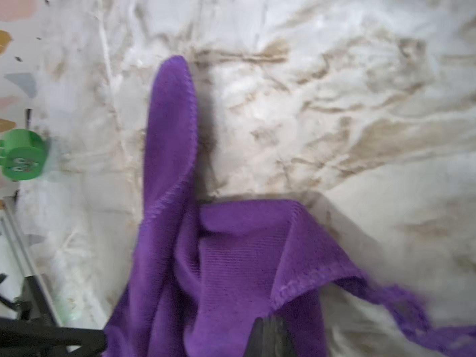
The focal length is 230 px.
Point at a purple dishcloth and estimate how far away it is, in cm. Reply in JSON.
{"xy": [236, 262], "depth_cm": 12.5}
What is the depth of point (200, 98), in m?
0.16
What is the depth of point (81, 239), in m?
0.26
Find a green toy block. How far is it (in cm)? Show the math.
Location: (21, 151)
Edges: (12, 179), (27, 130)
Apparent span = √((27 - 12)² + (179 - 130)²) = 51 px
Real span ≈ 6.9 cm
Distance = focal length · real span / apparent span = 230 · 6.9 / 51 = 31.1 cm
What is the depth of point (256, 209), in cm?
12.6
